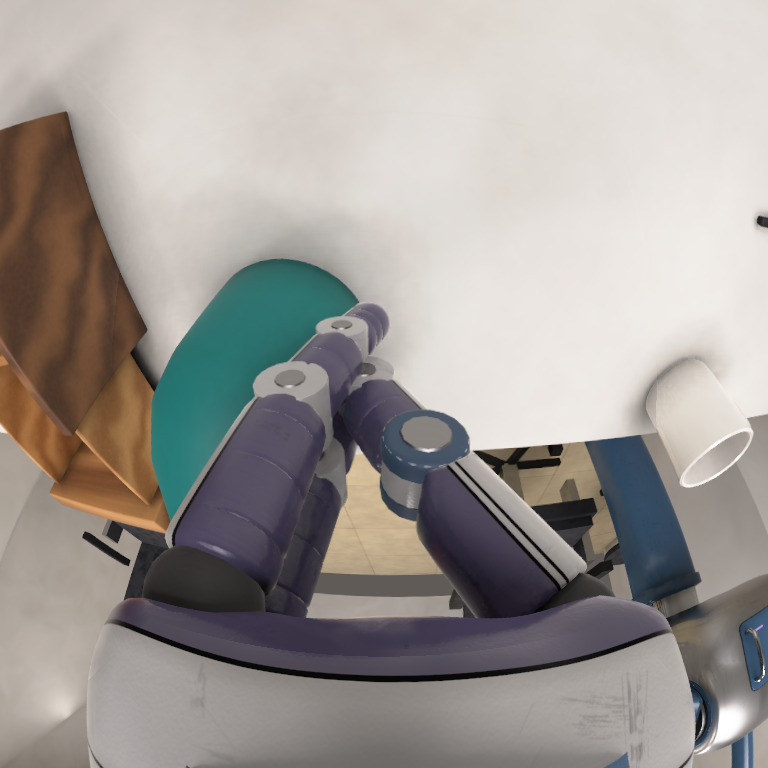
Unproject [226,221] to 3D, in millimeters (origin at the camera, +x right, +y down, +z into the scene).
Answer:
(-91, -94, 172)

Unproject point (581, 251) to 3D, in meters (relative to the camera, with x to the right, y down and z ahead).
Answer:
(0.119, -0.080, 0.175)

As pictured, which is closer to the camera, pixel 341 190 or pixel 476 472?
pixel 476 472

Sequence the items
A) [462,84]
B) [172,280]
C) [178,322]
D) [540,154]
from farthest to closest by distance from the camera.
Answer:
[178,322] > [172,280] > [540,154] > [462,84]

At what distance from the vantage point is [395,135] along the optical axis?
5.53 inches

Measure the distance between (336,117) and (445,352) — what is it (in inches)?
6.38

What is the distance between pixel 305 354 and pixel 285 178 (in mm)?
126

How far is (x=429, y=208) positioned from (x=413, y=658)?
0.186 metres

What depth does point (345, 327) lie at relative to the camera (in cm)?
10.3

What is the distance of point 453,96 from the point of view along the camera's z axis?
0.124 metres

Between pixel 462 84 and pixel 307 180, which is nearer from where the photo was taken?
pixel 462 84

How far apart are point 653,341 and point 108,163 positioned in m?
0.405

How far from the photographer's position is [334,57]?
111 millimetres

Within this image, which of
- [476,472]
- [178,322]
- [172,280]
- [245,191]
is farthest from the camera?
[178,322]

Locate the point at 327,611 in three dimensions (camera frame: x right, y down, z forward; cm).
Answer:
(-72.5, 292.1, 375.9)

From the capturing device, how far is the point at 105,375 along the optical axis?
0.590 feet

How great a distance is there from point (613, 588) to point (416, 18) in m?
3.858

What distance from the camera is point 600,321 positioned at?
20.8cm

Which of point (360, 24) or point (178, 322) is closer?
point (360, 24)

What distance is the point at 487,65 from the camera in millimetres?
110

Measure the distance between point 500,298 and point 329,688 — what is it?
212mm

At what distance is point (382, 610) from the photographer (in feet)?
12.253

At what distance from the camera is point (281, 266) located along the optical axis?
182 millimetres
